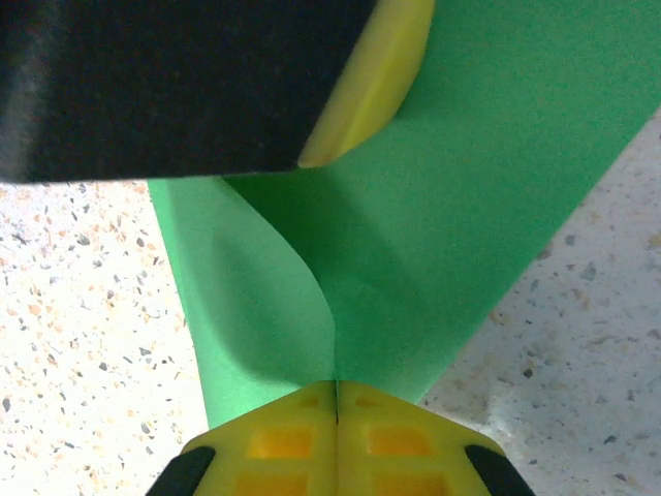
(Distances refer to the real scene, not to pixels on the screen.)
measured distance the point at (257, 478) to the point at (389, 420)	1 inch
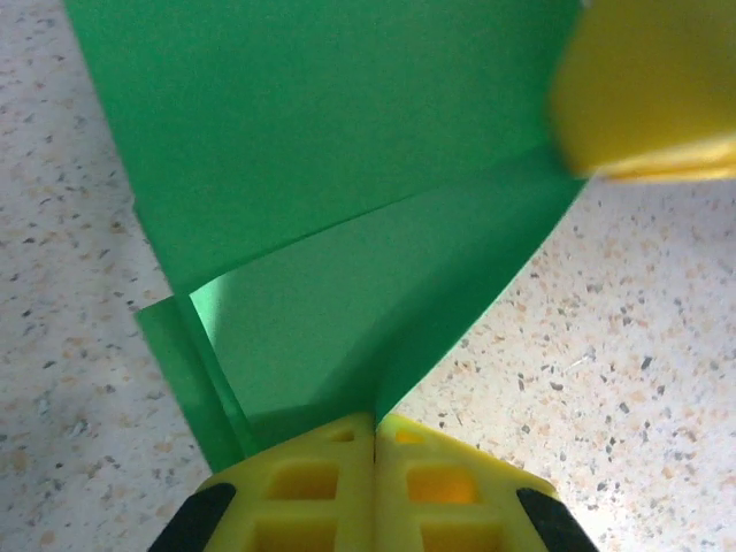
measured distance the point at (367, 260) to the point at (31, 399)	4 inches
